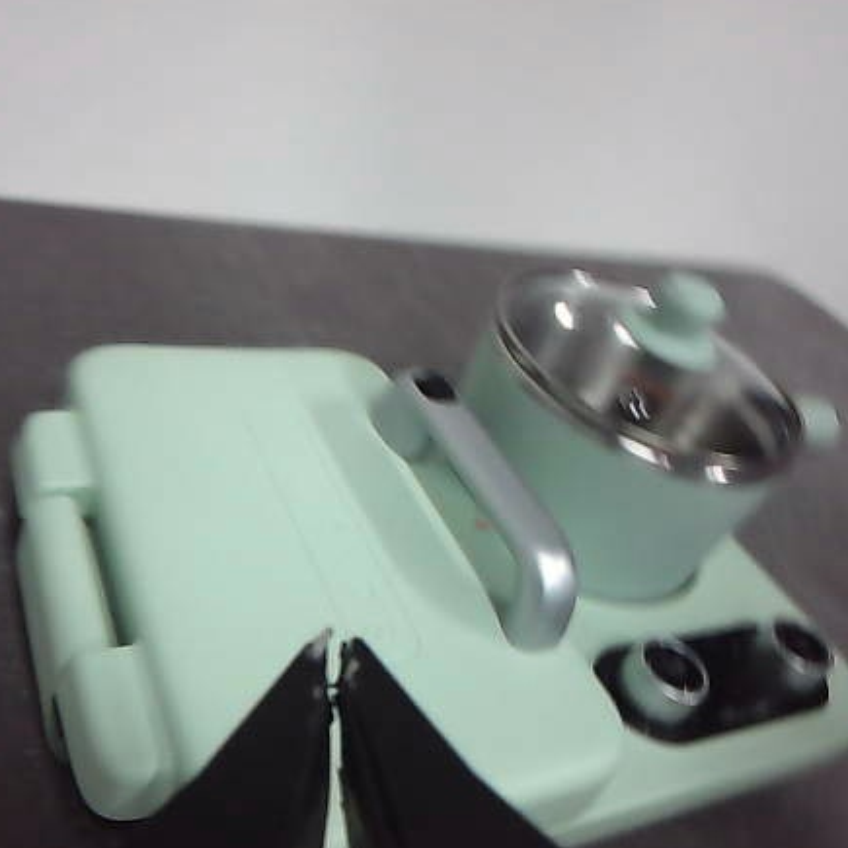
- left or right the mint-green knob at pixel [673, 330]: Right.
